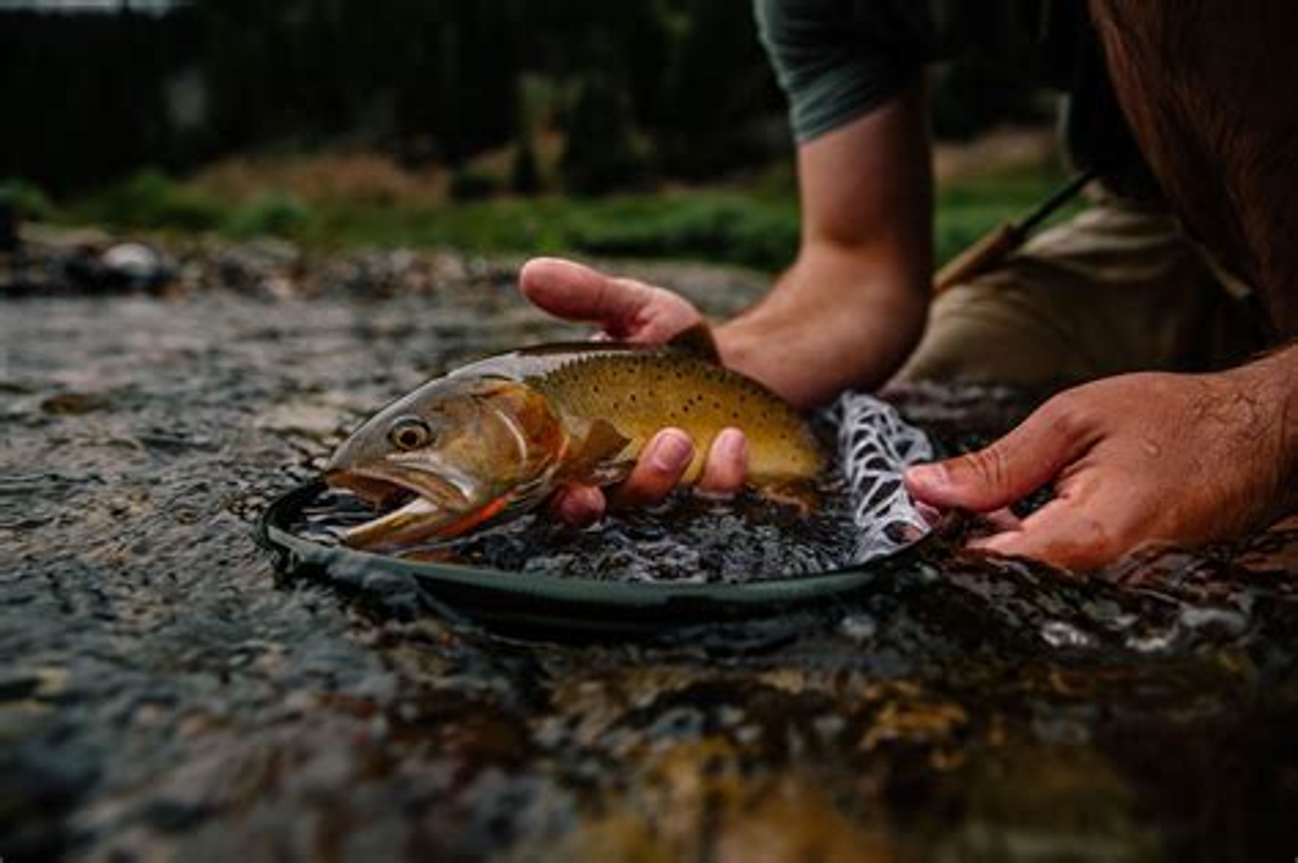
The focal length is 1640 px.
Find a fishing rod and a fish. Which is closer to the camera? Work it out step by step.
Fishing rod: pixel (1006, 236), depth ≈ 164.8 cm
Fish: pixel (554, 434), depth ≈ 107.5 cm
Comparison: 107.5 < 164.8
Answer: fish
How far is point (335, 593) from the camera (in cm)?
97.8
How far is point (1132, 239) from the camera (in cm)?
167.1
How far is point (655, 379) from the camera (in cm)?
116.6
